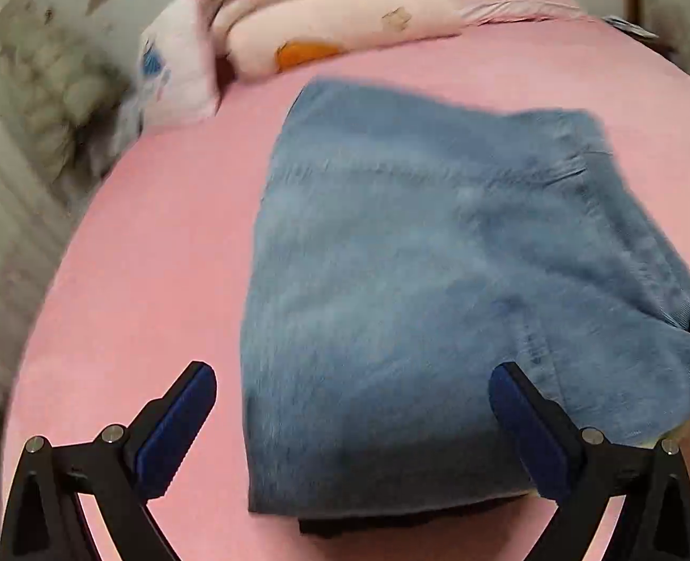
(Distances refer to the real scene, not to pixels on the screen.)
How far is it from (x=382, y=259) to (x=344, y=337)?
45mm

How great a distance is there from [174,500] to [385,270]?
0.259 m

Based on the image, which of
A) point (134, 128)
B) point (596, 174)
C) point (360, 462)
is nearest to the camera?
point (360, 462)

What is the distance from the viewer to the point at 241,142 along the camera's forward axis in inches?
21.45

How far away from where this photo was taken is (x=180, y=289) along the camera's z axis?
13.86 inches

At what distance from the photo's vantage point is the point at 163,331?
321 millimetres

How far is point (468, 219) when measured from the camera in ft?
0.554

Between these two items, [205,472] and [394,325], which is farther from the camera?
[205,472]

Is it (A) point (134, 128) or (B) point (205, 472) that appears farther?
(A) point (134, 128)

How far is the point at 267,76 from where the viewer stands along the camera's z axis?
29.16 inches

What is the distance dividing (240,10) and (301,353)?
0.885 m

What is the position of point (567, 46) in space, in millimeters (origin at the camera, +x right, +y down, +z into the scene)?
(585, -612, 539)

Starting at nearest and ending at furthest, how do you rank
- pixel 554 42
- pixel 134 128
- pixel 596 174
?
pixel 596 174 → pixel 554 42 → pixel 134 128

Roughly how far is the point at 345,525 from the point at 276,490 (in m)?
0.094

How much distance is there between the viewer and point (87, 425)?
27.1 cm

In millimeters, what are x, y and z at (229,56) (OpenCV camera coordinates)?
(-318, -607, 700)

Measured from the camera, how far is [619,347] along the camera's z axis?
114 millimetres

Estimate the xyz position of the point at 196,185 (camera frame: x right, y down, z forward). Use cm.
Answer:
(-25.1, -15.9, 49.6)

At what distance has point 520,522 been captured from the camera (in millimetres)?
142

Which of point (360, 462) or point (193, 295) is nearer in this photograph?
point (360, 462)

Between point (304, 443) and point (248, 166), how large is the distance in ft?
1.482

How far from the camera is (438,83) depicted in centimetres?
49.7

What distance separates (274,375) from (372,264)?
0.232ft
